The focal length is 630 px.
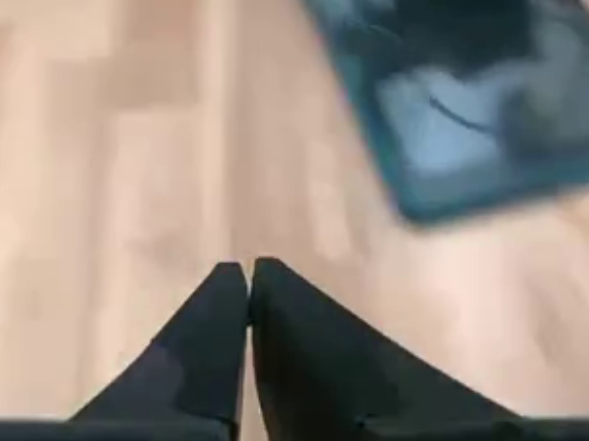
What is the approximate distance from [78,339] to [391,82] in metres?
0.169

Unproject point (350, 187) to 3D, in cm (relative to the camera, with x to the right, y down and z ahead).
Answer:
(2.1, -1.4, 26.0)

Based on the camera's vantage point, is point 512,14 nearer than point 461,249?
No

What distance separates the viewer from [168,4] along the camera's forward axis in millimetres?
312

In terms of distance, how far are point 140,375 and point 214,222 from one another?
0.191 metres

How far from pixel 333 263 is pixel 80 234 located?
104mm

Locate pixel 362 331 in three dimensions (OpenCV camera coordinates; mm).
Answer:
(8, 13, 81)

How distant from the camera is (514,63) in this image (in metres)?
0.282

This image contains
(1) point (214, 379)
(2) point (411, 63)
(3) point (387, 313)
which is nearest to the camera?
(1) point (214, 379)

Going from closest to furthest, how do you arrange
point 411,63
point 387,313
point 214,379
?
point 214,379 < point 387,313 < point 411,63

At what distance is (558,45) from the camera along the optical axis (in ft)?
0.935

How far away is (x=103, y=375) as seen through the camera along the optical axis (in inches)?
9.00

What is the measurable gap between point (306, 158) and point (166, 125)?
6.5 centimetres

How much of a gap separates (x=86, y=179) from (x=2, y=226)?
0.042m

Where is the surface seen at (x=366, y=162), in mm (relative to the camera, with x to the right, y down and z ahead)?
(28, -24, 265)

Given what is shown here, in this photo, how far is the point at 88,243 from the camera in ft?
0.829

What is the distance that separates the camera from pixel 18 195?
0.264m

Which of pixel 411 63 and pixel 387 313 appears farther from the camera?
pixel 411 63

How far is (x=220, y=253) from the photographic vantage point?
0.249m

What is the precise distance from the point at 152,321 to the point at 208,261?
0.032 metres

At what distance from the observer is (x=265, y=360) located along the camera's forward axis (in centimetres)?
9.3

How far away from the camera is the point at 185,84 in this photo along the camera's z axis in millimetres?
288
